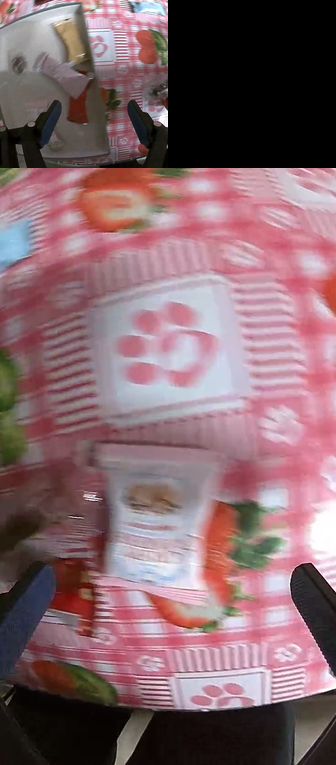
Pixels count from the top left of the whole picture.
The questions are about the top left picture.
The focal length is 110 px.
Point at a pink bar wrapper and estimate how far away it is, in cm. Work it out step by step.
Position in the image: (64, 76)
Edges: (56, 82), (67, 62)
Size in pixels = √((67 − 56)² + (82 − 62)²) = 23 px
True size ≈ 4.0 cm
Depth = focal length × true size / size in pixels = 110 × 4.0 / 23 = 19.1 cm
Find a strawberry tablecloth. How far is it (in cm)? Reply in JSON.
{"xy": [132, 41], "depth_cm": 20.4}
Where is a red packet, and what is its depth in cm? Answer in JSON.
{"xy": [78, 108], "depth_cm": 17.9}
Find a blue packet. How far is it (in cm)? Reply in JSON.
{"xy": [148, 8], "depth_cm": 19.7}
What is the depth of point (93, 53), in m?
0.202
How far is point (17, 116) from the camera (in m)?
0.180
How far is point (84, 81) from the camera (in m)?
0.174
